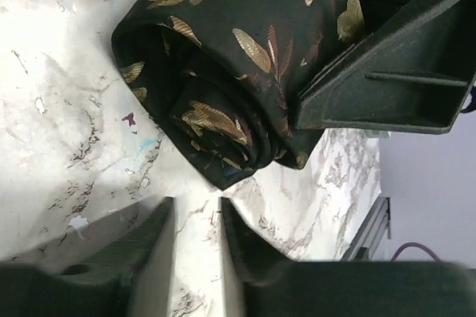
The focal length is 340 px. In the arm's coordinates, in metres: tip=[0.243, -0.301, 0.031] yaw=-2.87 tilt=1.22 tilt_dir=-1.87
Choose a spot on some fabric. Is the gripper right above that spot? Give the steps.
Fabric: pixel (234, 27)
Spot straight below the gripper: (163, 202)
Offset right in the picture ≈ -0.022 m, ignoring height (the point only appears right of the landing spot because of the viewpoint)
Offset up in the picture ≈ 0.063 m
Picture right, in the arm's axes = (cos(yaw), sin(yaw)) = (cos(-2.87), sin(-2.87)) = (-0.963, -0.268)
Picture up, in the arm's axes = (-sin(yaw), cos(yaw)) = (0.268, -0.963)
Move = offset right * picture right + offset up * picture up = -0.022 * (-0.963, -0.268) + 0.063 * (0.268, -0.963) = (0.038, -0.055) m
Target = tip + move = (0.243, -0.301) + (0.038, -0.055) = (0.281, -0.356) m
Length of the move = sqrt(0.038^2 + (-0.055)^2) = 0.067 m
Lined up (within 0.02 m)? 0.067 >= 0.02, so no
